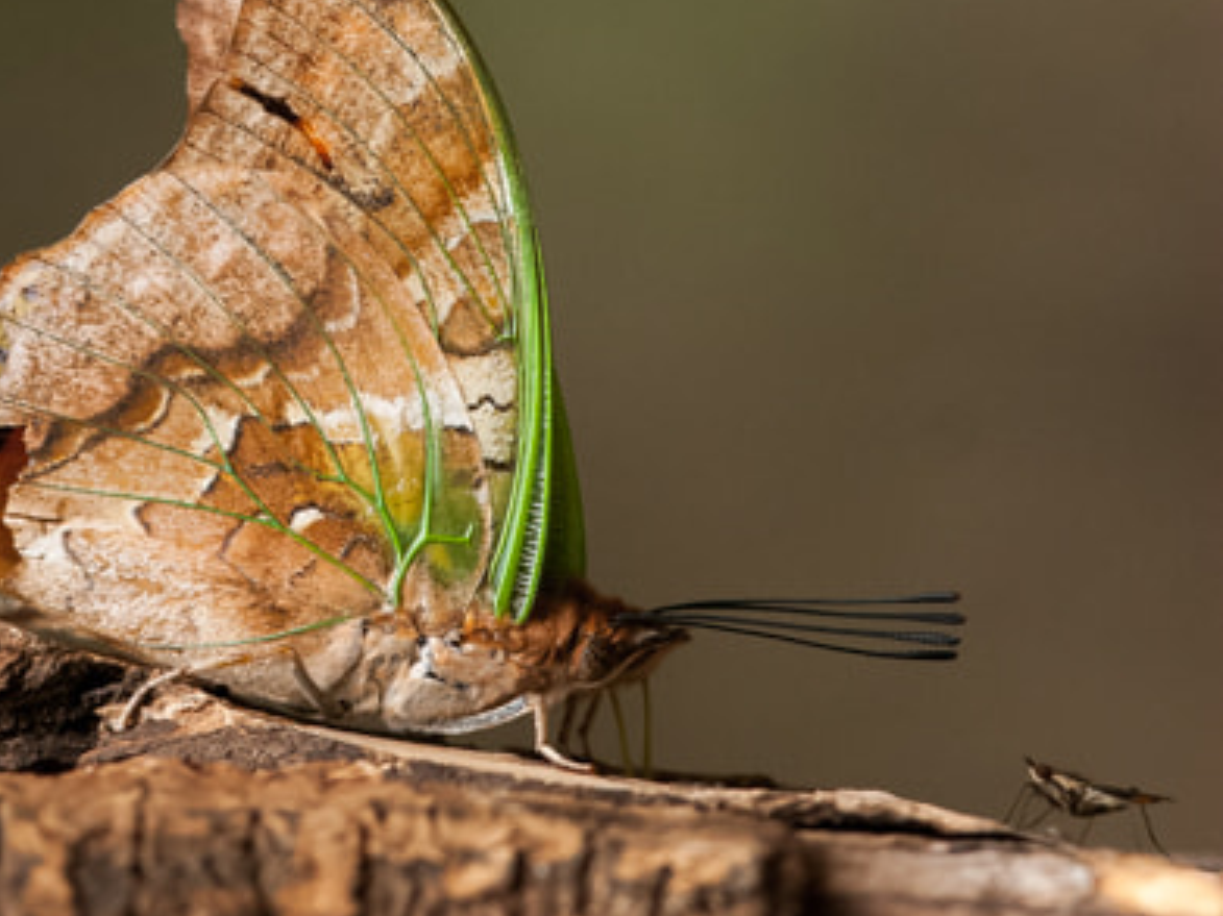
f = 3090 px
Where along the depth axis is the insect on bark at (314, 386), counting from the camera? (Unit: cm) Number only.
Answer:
17.9
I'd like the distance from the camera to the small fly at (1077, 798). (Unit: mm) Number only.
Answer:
191
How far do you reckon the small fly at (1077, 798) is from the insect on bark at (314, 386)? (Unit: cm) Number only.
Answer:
5.5
